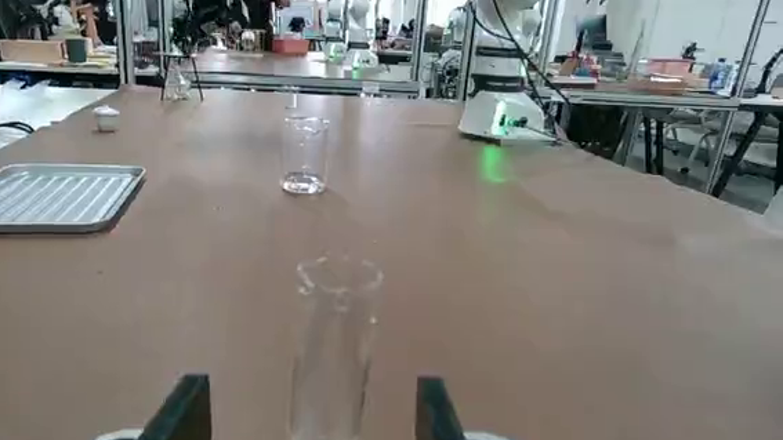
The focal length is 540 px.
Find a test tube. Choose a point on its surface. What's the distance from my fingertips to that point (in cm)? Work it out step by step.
Where the fingertips would meet: pixel (315, 396), depth ≈ 15.6 cm
Test tube: pixel (339, 284), depth ≈ 11.2 cm
Forward = object depth - fingertip depth = 11.2 - 15.6 = -4.4 cm
Right of the fingertips ≈ 0.7 cm
Down from the fingertips ≈ -3.8 cm
Total distance = sqrt(forward^2 + right^2 + down^2) = sqrt((-4.4)^2 + 0.7^2 + (-3.8)^2) = 5.9 cm
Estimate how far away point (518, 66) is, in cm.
122.6
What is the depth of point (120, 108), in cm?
138.6
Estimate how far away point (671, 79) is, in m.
2.979
